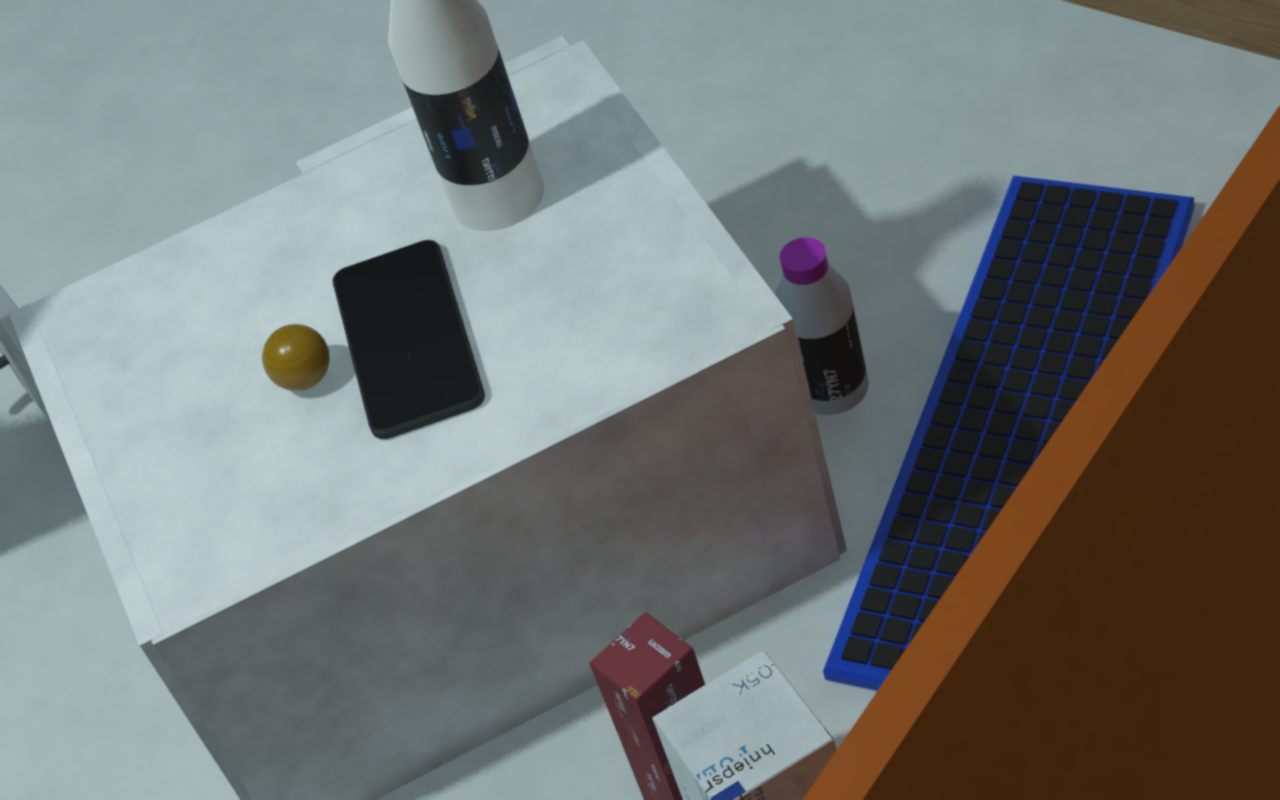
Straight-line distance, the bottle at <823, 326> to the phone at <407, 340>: 0.29m.
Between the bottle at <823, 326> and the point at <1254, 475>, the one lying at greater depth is the bottle at <823, 326>.
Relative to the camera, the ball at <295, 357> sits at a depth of 1.36m.
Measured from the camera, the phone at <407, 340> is 1.38m away.
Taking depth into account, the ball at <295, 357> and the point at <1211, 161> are 0.69m apart.
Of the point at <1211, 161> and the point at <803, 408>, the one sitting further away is the point at <1211, 161>.
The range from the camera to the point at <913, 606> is 1.45m.
